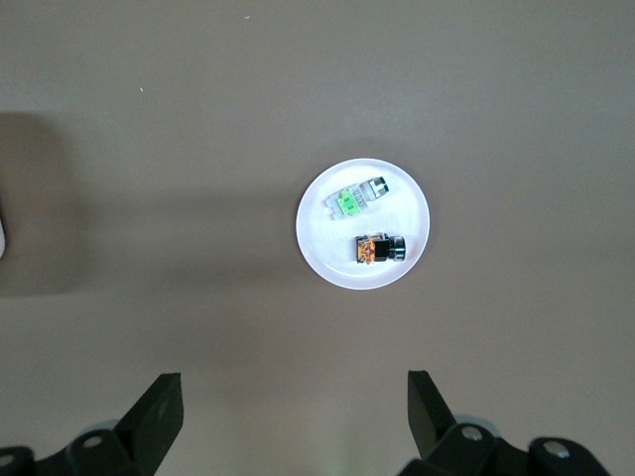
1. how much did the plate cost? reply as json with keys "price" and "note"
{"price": null, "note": "can't tell the price from a photo"}
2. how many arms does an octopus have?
an octopus has eight arms.
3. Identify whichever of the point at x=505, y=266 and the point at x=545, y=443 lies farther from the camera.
The point at x=505, y=266.
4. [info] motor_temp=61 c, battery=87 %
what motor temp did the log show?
61 c
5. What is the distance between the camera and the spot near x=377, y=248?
20.6in.
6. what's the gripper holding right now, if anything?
nothing, it's empty
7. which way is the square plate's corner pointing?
the plate is round, not square
